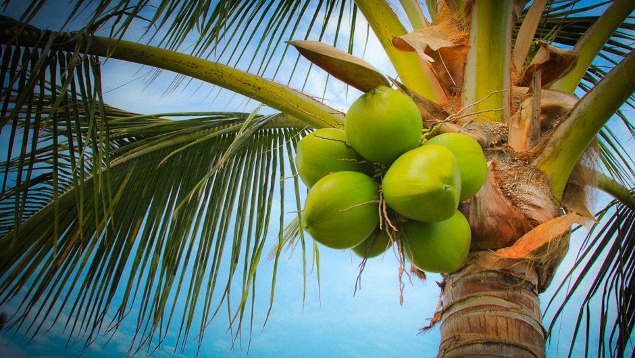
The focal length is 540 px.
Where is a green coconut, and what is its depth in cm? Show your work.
Position in the image: (423, 184)
Opposite edges: (386, 202), (458, 168)
Apparent span = √((458 - 386)² + (202 - 168)²) = 80 px
Actual span ≈ 19.5 cm
Distance = focal length × actual span / apparent span = 540 × 19.5 / 80 = 131.6 cm
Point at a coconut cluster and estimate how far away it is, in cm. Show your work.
Position in the image: (390, 178)
Opposite edges: (300, 141), (469, 225)
Apparent span = √((469 - 300)² + (225 - 141)²) = 189 px
Actual span ≈ 50.2 cm
Distance = focal length × actual span / apparent span = 540 × 50.2 / 189 = 143.4 cm
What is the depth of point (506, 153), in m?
1.736
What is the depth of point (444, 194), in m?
1.290
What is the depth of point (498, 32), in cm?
189.2
